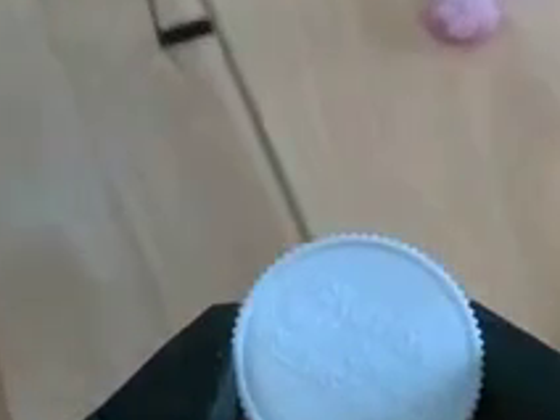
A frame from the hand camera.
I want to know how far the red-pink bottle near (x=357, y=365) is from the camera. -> That's 0.089 metres.
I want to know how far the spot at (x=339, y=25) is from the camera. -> That's 0.251 metres.
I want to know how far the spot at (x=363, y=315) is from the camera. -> That's 0.091 metres.
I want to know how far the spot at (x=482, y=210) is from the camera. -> That's 0.224 metres.
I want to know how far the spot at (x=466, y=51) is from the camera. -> That's 0.247 metres.
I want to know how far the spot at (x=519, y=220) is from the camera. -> That's 0.222 metres.
